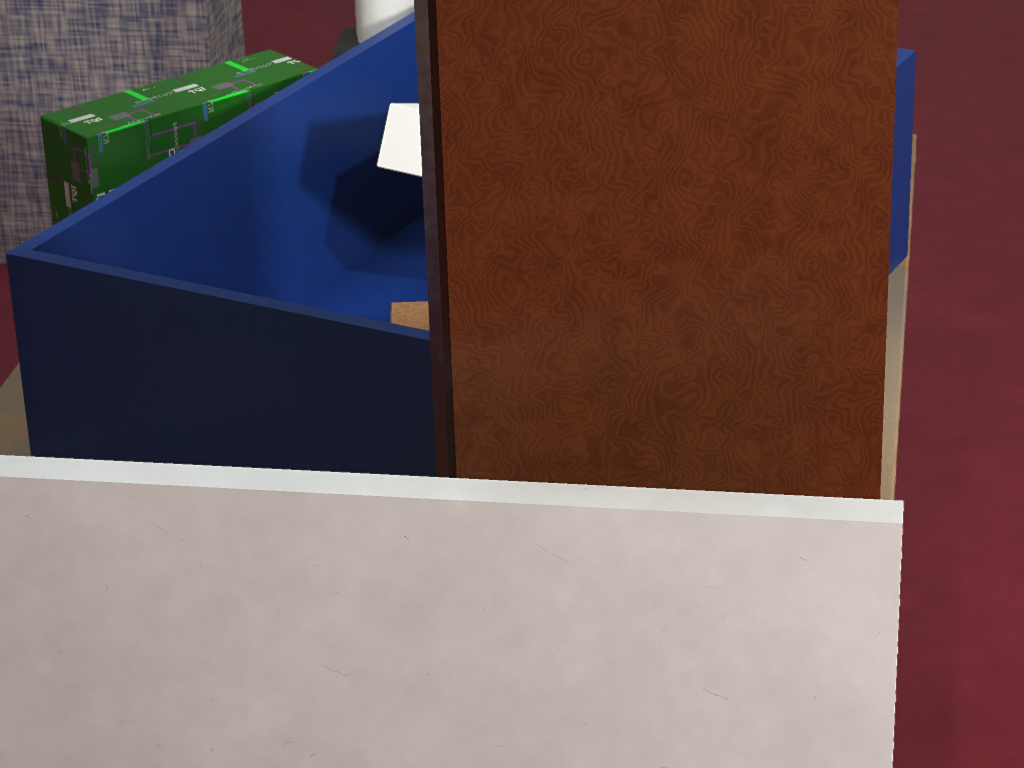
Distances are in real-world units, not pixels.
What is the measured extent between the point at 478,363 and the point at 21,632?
24.8 centimetres

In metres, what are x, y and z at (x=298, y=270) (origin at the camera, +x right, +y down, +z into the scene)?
(-0.163, -0.087, 2.020)

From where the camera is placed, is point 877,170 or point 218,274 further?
point 218,274

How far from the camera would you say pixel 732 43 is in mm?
1152

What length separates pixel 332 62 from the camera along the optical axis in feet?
6.642

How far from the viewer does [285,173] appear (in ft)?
6.487

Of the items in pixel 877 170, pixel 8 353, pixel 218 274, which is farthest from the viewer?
pixel 8 353

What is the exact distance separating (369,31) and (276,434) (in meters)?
0.614

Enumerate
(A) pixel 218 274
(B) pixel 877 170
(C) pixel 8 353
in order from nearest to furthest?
(B) pixel 877 170
(A) pixel 218 274
(C) pixel 8 353

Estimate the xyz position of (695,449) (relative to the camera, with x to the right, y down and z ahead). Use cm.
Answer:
(8.6, 3.1, 123.9)

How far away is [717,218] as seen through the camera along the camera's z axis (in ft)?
3.897

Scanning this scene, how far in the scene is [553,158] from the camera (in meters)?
1.169

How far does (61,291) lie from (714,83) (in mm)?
665

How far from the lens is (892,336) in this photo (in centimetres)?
195.5

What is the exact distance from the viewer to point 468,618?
119.0cm

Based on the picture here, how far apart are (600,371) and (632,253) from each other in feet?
0.198

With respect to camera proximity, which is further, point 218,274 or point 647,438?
point 218,274

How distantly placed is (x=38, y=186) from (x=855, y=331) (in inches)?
103.19

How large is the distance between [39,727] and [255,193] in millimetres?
754

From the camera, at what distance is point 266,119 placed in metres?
1.940

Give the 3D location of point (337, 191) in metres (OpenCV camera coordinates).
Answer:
(-0.135, -0.149, 2.050)

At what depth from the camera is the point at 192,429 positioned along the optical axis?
169.7 cm

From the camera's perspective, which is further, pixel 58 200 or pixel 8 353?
pixel 8 353
